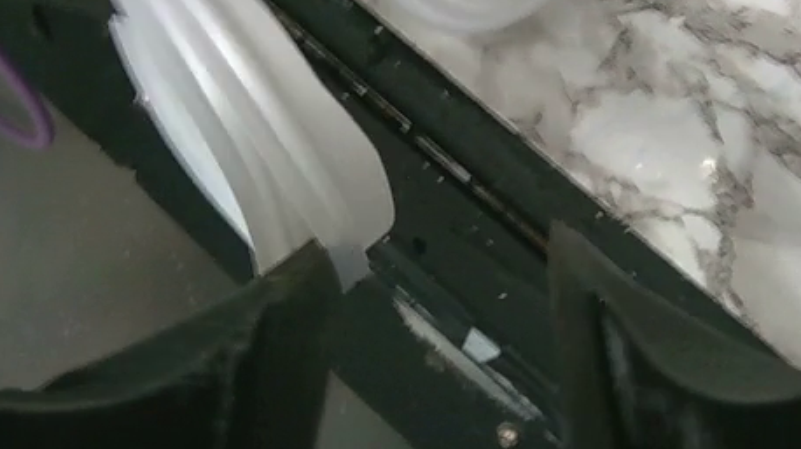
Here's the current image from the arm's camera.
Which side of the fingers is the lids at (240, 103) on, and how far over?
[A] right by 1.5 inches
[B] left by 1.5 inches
B
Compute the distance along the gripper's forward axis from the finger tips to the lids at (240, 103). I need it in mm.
9 millimeters.
